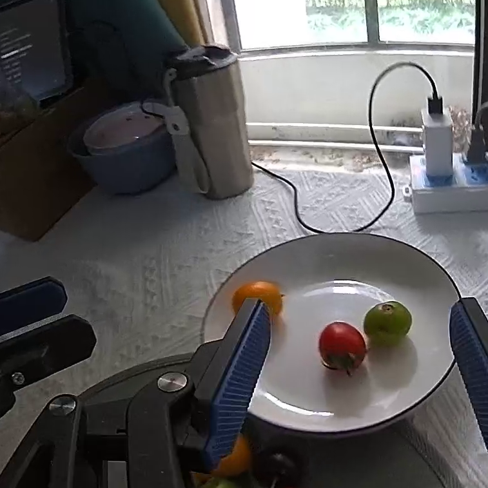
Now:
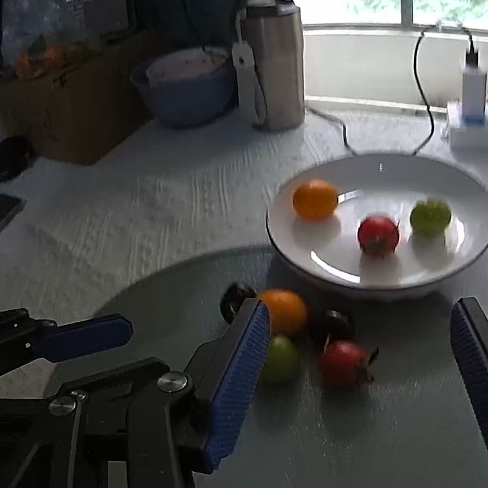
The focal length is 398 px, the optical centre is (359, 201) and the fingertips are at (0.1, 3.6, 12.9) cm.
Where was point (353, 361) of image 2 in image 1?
out of view
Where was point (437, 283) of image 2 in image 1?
[398, 417]
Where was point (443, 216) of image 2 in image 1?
[403, 324]
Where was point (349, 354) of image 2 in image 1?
out of view
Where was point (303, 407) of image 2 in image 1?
out of view
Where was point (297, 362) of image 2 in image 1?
out of view
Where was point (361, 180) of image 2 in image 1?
[311, 273]
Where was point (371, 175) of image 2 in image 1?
[322, 267]
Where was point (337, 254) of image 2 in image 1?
[285, 376]
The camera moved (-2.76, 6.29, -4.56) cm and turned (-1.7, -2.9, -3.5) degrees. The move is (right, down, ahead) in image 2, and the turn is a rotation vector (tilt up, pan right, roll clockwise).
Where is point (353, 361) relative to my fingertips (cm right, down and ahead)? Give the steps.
In image 1: out of view, so can't triangulate
Estimated depth ≈ 20.1 cm
Right of the camera ≈ -0.3 cm
Down from the camera ≈ 8.6 cm
Offset = (right, down, depth) − fingertips = (-0.3, 8.6, 20.1) − (0.1, 3.6, 12.9) = (-0.4, 5.0, 7.2) cm
Would closing now pinch that exact spot? no
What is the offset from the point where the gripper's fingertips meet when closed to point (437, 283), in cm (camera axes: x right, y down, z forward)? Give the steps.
In image 1: (398, 417)
Lens distortion: too large to triangulate
Estimated depth ≈ 23.6 cm
Right of the camera ≈ 4.8 cm
Down from the camera ≈ 5.1 cm
Offset = (right, down, depth) − fingertips = (4.8, 5.1, 23.6) − (0.1, 3.6, 12.9) = (4.7, 1.5, 10.7) cm
Would closing now pinch that exact spot? no
